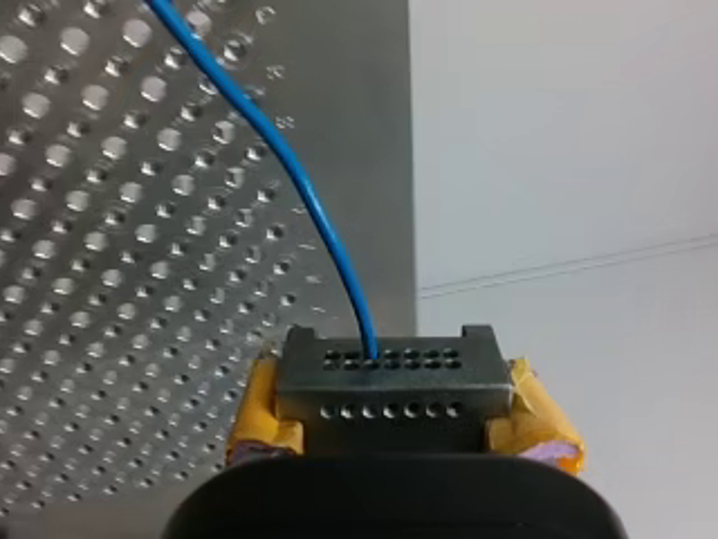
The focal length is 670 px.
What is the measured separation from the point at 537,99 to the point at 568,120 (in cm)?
7.4

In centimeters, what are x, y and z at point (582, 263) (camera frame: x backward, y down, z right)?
(-127.8, -1.1, 42.6)

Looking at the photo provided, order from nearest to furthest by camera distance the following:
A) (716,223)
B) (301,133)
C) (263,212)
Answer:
(301,133) → (263,212) → (716,223)

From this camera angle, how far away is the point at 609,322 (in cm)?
117.4

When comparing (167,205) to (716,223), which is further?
(716,223)

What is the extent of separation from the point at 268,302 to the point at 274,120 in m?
0.092

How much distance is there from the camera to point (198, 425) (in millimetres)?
366

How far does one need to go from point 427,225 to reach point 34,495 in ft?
2.820

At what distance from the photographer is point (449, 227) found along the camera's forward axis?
1174 mm

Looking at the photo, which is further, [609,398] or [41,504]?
[609,398]

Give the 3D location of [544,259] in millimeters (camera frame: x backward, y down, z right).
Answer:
(-1261, -19, 348)

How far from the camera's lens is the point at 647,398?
1.047 metres

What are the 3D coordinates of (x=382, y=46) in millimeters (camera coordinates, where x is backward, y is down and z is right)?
(-246, -80, 9)

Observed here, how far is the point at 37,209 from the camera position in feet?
0.869

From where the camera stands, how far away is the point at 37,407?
33.3 centimetres

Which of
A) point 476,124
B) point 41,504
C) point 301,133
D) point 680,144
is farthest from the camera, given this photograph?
point 680,144

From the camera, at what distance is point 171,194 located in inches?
10.62

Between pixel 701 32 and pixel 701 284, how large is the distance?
17.69 inches

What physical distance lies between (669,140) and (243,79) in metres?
1.063

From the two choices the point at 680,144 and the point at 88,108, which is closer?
the point at 88,108

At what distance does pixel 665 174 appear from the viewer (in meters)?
1.180

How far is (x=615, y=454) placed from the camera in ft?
3.206

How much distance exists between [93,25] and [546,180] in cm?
100.2
